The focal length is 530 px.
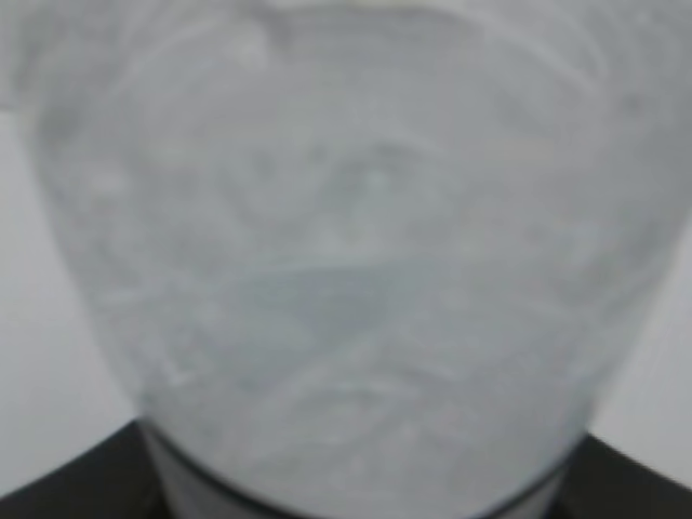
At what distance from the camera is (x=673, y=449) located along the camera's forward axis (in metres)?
0.26

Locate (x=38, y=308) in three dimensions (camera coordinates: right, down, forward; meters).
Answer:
(-0.191, 0.042, 0.329)

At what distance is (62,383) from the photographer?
0.29 m

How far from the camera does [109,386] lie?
0.29m

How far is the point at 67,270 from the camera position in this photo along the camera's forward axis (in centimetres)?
35.4

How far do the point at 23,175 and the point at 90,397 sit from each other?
0.765ft

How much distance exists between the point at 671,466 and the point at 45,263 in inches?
15.03

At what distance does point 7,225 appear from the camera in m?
0.39

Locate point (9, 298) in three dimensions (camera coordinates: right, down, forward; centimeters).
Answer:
(-21.2, 3.7, 33.4)

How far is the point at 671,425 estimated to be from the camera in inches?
10.58

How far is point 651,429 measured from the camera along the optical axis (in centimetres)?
26.7

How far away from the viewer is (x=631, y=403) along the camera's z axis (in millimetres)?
278

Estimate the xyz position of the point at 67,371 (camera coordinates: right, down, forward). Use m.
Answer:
(-0.155, 0.073, 0.296)

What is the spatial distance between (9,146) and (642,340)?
0.50m

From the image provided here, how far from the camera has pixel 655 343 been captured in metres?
0.30
